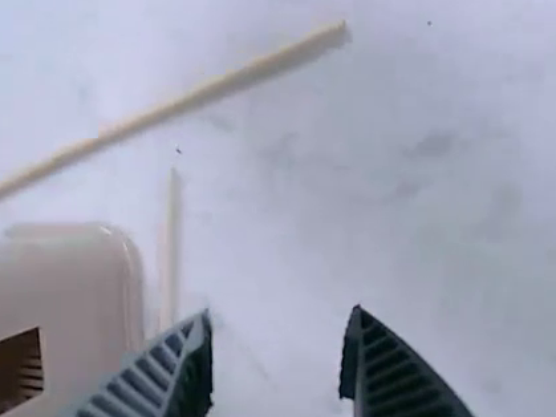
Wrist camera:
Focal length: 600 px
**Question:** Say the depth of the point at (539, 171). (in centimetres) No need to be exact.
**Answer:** 19 cm

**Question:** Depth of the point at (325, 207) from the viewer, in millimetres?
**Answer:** 216 mm

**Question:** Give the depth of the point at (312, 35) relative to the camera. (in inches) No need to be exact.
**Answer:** 8 in

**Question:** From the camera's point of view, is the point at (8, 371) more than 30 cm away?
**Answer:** No

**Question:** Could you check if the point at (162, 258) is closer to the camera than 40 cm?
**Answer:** Yes

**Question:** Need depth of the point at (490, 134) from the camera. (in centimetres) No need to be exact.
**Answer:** 20 cm

